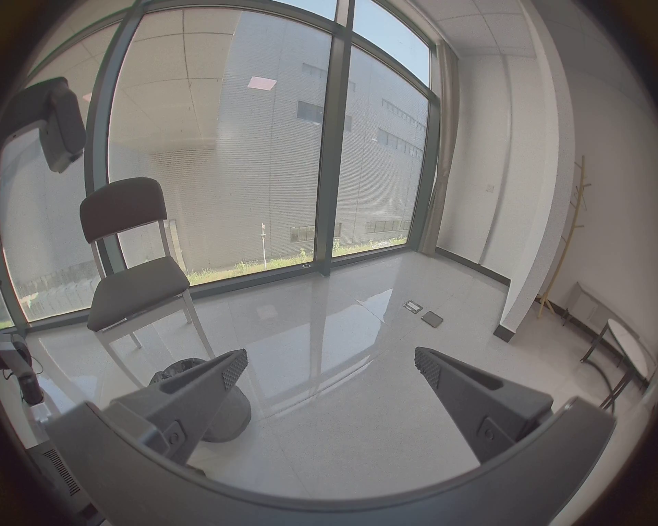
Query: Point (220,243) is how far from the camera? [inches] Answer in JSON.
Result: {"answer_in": 43}
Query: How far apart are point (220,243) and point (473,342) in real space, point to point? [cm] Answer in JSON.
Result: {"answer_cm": 177}
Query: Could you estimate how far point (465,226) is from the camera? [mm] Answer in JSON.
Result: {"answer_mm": 1926}
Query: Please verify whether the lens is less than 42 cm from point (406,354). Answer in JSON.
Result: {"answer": false}
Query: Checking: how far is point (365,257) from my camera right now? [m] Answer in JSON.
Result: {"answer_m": 1.85}
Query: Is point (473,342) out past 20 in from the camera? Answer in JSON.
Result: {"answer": true}
